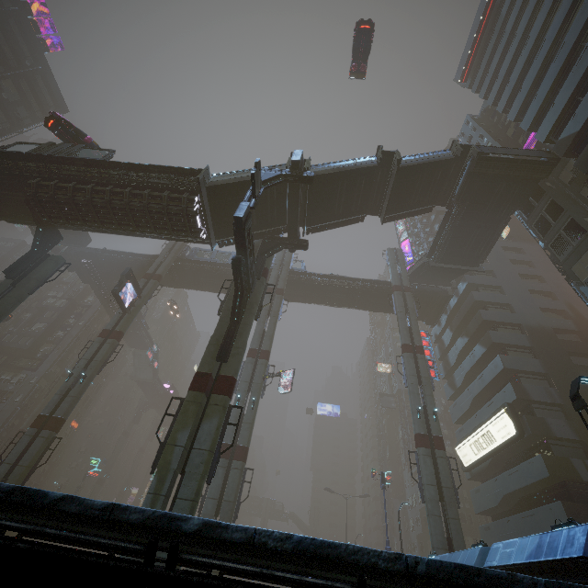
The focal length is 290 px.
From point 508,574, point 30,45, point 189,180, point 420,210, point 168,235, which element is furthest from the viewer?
point 30,45

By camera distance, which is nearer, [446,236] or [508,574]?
[508,574]

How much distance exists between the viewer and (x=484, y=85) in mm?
33688

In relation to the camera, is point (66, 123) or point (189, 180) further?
point (66, 123)

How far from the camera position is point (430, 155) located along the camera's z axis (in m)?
24.6

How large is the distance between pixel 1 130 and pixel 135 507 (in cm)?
5734

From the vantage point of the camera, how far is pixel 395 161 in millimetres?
22141

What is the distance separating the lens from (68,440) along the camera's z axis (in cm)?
5462

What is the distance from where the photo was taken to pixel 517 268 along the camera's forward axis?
38469mm

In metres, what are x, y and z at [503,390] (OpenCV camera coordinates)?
(19.56, 9.03, 27.39)

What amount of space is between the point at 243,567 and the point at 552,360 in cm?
3635

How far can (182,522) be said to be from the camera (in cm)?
249

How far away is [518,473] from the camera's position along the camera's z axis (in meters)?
24.4

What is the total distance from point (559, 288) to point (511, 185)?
1989cm

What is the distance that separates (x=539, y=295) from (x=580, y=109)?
2280 cm

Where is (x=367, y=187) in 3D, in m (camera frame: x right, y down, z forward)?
(5.96, -8.56, 23.70)

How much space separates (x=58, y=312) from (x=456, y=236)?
66.1m

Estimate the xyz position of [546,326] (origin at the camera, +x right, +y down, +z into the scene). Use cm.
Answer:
(2706, 350, 3155)

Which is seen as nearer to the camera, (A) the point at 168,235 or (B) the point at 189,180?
(B) the point at 189,180

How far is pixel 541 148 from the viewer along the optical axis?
27.6m

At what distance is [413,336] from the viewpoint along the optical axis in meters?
31.1

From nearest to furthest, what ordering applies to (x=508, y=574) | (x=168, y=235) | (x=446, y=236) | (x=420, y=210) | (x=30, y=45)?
(x=508, y=574), (x=168, y=235), (x=420, y=210), (x=446, y=236), (x=30, y=45)

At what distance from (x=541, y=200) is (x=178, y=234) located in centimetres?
2938
